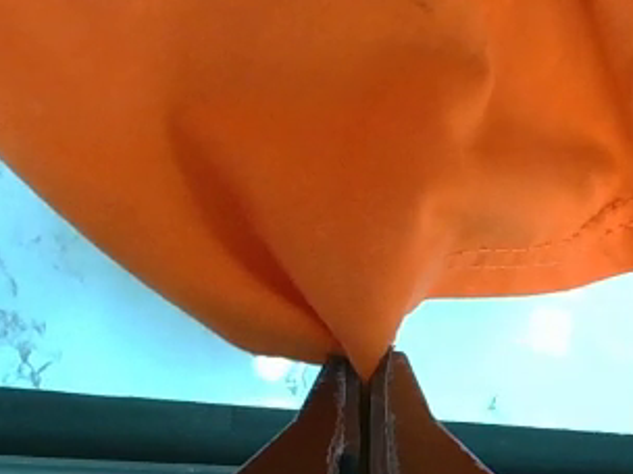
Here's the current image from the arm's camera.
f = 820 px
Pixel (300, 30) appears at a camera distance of 5.9 in.
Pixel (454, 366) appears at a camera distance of 7.4 in.
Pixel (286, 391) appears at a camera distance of 7.1 in.
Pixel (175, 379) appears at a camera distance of 6.8 in.
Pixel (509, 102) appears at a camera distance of 6.4 in.
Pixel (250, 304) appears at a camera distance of 6.2 in.
